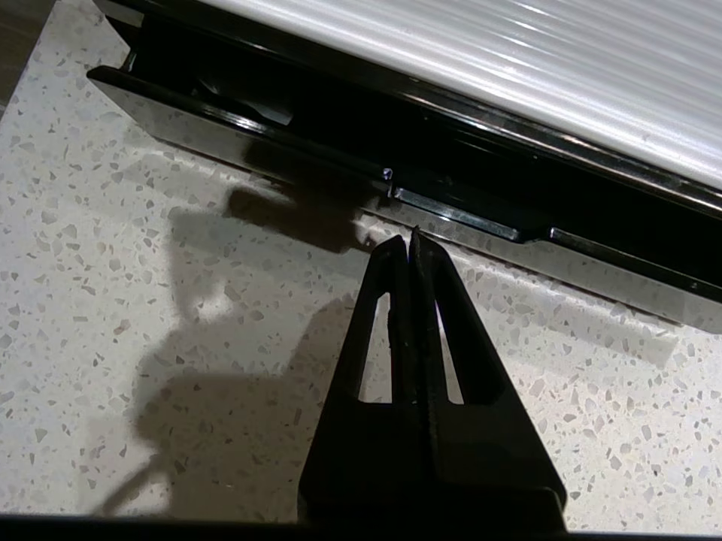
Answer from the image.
> Tell which is farther away: the spot at (x=75, y=194) or the spot at (x=639, y=154).
The spot at (x=75, y=194).
> From the camera, how far is the speckled counter @ (x=73, y=315)?
Around 175 mm.
> What depth does the camera see the spot at (x=84, y=253) at?
Around 177 mm.
> distance camera the spot at (x=120, y=477)
Around 170 mm.
> How far into the scene is the spot at (x=701, y=437), counting from the camera?
Around 182 mm.
